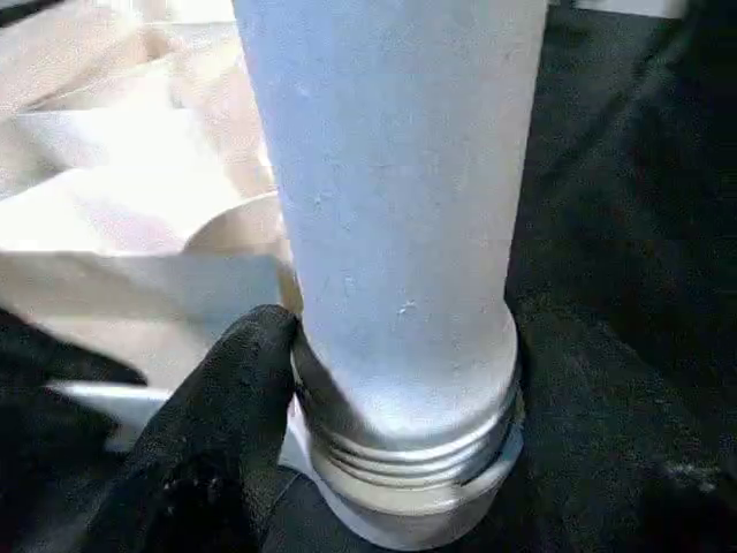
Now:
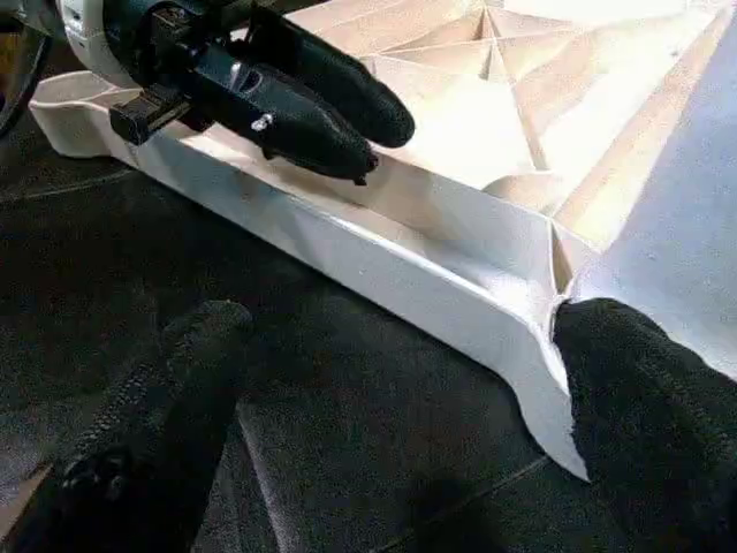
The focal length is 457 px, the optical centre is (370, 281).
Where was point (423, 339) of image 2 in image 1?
hidden
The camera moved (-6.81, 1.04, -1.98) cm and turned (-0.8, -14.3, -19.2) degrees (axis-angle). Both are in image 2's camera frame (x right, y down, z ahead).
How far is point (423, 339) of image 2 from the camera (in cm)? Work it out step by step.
In image 1: hidden, so can't triangulate
Depth ≈ 22.4 cm
